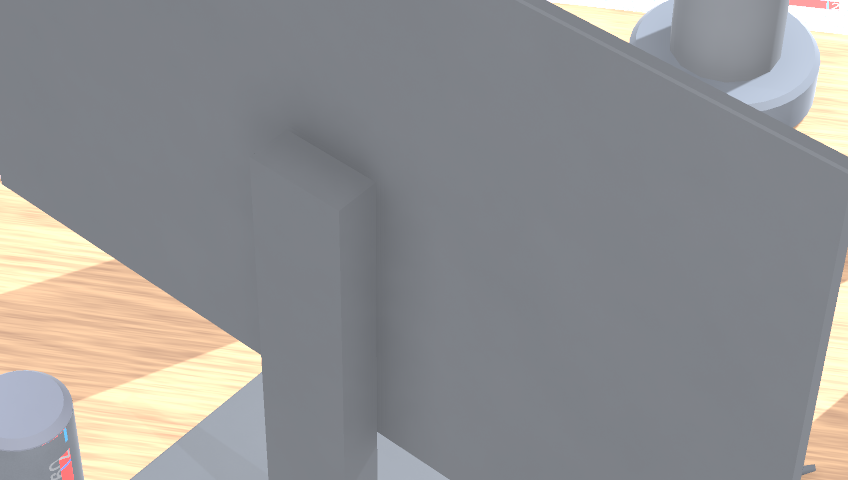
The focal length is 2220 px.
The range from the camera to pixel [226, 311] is 116.6 cm.
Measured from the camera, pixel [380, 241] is 103.3 cm away.
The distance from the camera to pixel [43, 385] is 111.1 cm.
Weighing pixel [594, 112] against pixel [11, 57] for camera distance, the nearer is pixel [594, 112].
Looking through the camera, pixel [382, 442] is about 124.9 cm away.
